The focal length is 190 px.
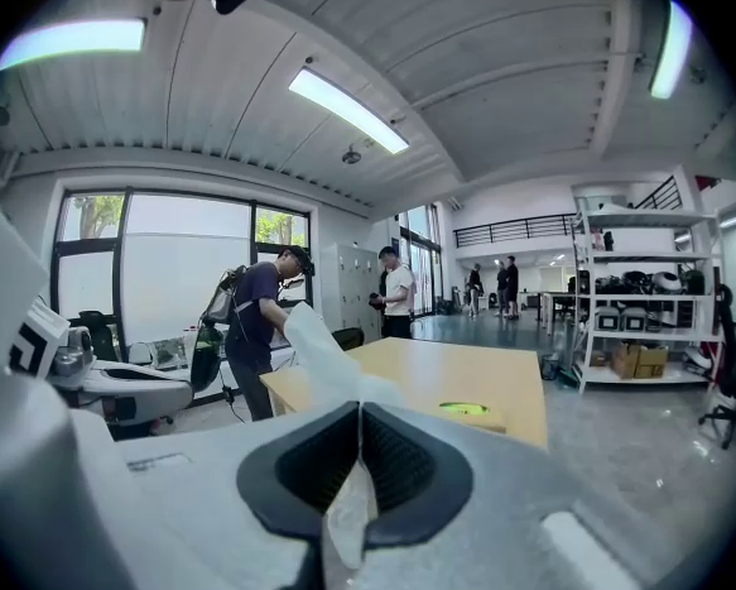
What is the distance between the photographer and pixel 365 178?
2.59 meters

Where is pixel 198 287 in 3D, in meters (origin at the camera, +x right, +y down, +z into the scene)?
(-2.005, -0.120, 1.820)

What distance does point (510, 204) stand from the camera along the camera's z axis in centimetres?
404.6

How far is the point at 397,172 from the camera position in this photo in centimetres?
245.1

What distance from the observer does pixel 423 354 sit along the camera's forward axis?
101.6 centimetres

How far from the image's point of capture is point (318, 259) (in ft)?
9.16

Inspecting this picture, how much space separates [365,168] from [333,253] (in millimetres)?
1237

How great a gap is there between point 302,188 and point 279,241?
2.709 feet

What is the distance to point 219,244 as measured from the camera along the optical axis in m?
1.99

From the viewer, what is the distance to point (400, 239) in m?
4.51

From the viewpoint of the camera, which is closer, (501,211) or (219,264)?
(219,264)

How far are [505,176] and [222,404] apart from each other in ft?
14.98

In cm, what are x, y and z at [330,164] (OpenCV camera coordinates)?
(-47.7, -168.3, 219.4)

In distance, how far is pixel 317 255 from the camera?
2.81 metres

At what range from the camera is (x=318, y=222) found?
2.78 m

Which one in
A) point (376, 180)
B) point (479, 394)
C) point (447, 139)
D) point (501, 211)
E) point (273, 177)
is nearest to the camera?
point (479, 394)

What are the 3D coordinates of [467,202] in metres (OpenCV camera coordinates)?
(2.820, -2.641, 4.836)

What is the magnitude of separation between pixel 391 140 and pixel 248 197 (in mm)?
1925

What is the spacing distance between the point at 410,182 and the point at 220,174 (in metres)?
2.58

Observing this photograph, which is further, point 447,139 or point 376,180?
point 376,180

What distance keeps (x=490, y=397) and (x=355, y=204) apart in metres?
3.41

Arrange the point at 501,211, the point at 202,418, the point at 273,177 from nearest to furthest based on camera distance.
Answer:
the point at 202,418
the point at 273,177
the point at 501,211
